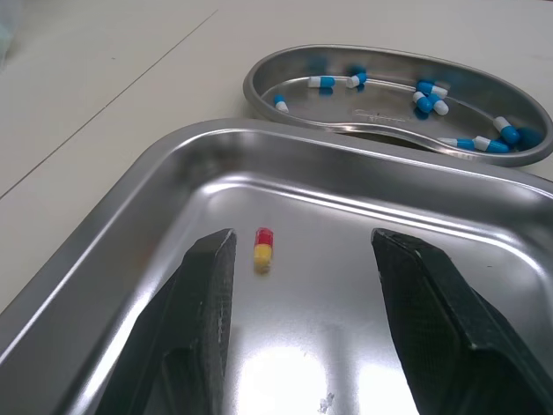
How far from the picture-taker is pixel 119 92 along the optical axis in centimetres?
24.6

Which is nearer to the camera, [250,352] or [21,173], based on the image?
[250,352]

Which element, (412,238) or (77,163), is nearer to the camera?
(412,238)

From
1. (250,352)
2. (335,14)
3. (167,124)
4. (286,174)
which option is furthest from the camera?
(335,14)

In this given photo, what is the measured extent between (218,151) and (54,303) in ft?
0.31

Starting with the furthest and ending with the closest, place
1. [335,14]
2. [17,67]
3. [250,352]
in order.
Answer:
1. [335,14]
2. [17,67]
3. [250,352]

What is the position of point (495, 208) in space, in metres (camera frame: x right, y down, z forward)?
(0.101, 0.000, 0.159)

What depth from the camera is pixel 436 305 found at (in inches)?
2.64

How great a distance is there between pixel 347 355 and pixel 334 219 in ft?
0.21

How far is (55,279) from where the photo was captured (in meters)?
0.11

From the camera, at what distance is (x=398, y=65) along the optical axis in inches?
9.84

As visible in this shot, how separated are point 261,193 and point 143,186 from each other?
0.191ft

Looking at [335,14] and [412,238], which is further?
[335,14]

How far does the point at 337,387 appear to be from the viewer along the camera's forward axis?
11.7 centimetres

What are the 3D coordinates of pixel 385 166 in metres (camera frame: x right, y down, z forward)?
(0.052, -0.019, 0.167)

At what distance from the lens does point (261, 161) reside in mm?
176

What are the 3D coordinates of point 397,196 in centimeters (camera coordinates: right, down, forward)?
(5.9, -0.6, 16.9)

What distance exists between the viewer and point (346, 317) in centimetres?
13.4

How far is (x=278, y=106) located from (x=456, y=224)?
127 mm

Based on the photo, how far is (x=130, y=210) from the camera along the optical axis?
0.14m

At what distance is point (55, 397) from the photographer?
10.2 cm

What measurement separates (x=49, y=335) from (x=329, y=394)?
9.0 centimetres

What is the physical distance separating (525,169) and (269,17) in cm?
28.6
